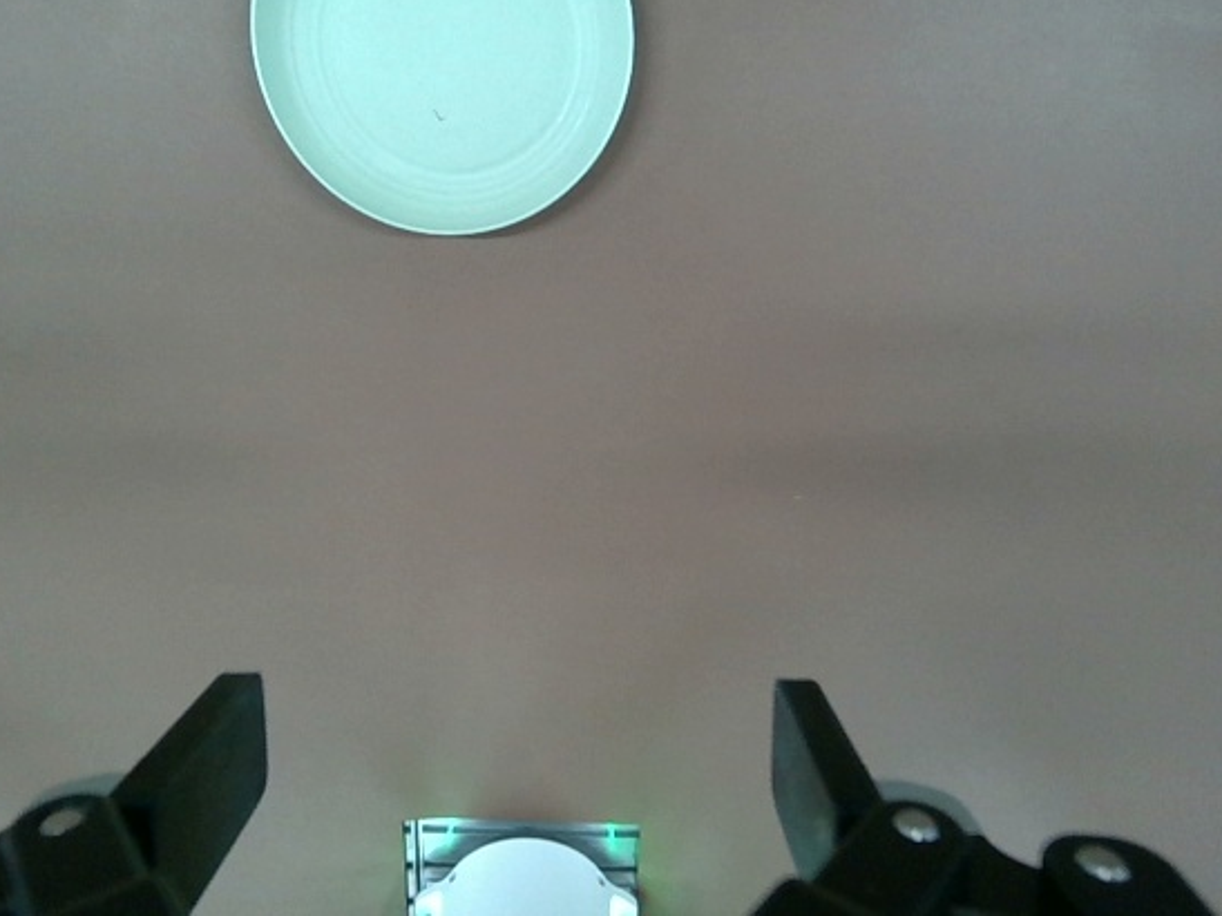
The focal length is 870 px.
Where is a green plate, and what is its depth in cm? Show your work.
Pixel: (441, 10)
Edge pixels: (253, 39), (633, 39)
Apparent size = 633 - 253 = 380 px
Actual size: about 22.6 cm
Depth = focal length * actual size / apparent size = 870 * 22.6 / 380 = 51.7 cm
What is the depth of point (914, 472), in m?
0.617
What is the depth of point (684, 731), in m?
0.683
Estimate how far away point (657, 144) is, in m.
0.550
